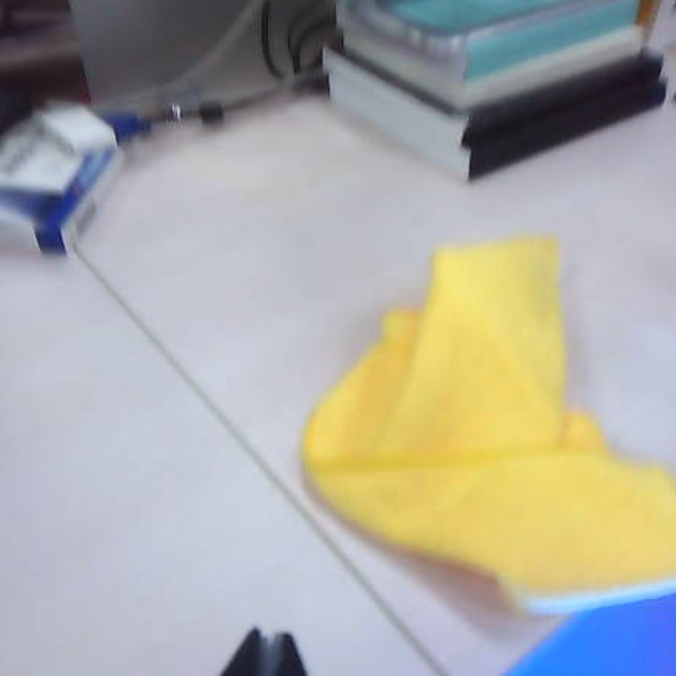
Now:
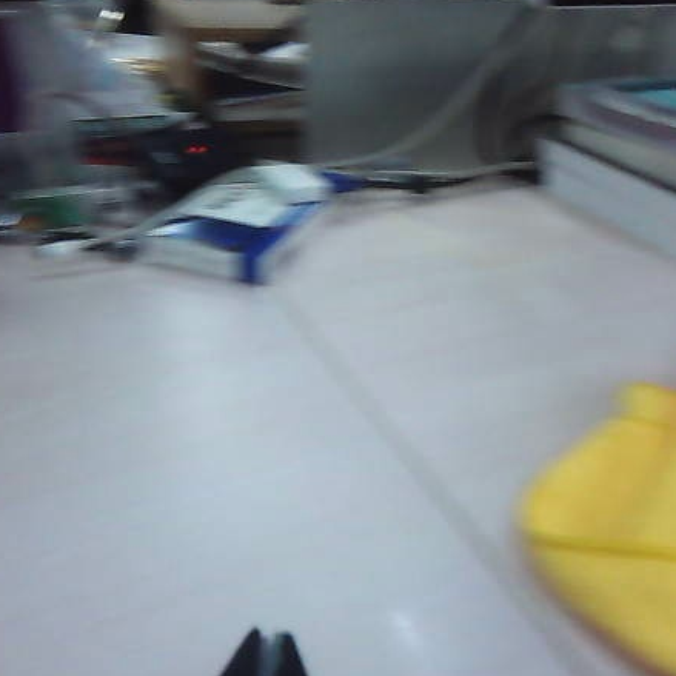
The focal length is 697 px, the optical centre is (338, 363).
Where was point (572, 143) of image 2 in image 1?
[351, 55]
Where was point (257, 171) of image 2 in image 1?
[42, 123]
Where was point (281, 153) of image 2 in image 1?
[66, 89]
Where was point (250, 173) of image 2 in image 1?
[34, 126]
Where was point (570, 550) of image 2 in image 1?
[333, 470]
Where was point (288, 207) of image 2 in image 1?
[80, 161]
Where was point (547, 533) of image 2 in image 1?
[318, 459]
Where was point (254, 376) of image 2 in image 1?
[72, 353]
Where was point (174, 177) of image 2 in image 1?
out of view
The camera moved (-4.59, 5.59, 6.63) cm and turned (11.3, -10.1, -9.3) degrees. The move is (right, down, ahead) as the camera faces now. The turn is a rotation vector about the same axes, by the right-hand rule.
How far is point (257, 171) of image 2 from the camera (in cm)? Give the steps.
Same point in image 1: (42, 123)
Lens distortion: small
Without the rotation = (42, 123) rotated by (-11.3, 10.1, 9.3) degrees = (216, 246)
Parallax in y = 246 - 171 = 75 px
Pixels from centre = 246 - 363 = -117 px
Depth = (focal length * move down - pixels from centre * move ahead) / parallax = (697 * 5.59 - (-117) * 6.63) / 75 = (3896.23 - (-775.71)) / 75 = 4671.94 / 75 = 62.3 cm
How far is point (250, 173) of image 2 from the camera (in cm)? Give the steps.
Same point in image 1: (34, 126)
Lens distortion: small
Without the rotation = (34, 126) rotated by (-11.3, 10.1, 9.3) degrees = (209, 248)
Parallax in y = 248 - 173 = 75 px
Pixels from centre = 248 - 363 = -115 px
Depth = (focal length * move down - pixels from centre * move ahead) / parallax = (697 * 5.59 - (-115) * 6.63) / 75 = (3896.23 - (-762.45)) / 75 = 4658.68 / 75 = 62.1 cm
